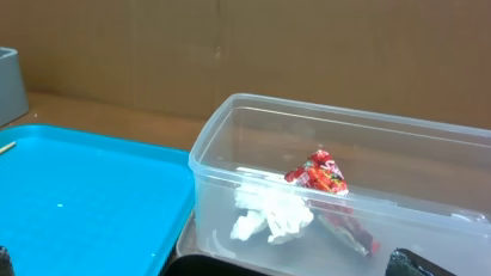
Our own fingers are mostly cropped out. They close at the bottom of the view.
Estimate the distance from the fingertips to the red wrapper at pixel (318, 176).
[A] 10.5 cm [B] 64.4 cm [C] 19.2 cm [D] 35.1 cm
D
